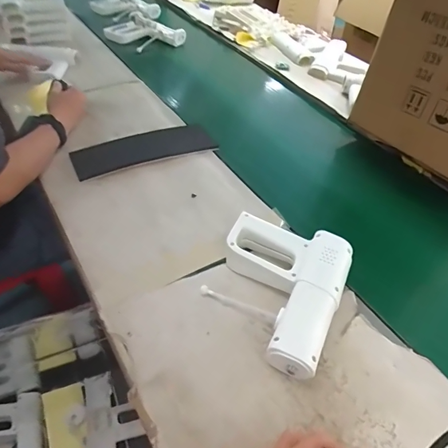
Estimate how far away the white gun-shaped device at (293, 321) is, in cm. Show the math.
Endpoints: (326, 231), (278, 370)
Physical size ≈ 21.1 cm
Apparent size = √((326 - 278)² + (370 - 231)²) = 147 px
Focal length ≈ 370 px
Depth = focal length × physical size / apparent size = 370 × 21.1 / 147 = 53.1 cm
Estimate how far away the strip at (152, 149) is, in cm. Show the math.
Endpoints: (73, 166), (208, 134)
Physical size ≈ 29.0 cm
Apparent size = √((208 - 73)² + (166 - 134)²) = 139 px
Depth = focal length × physical size / apparent size = 370 × 29.0 / 139 = 77.2 cm
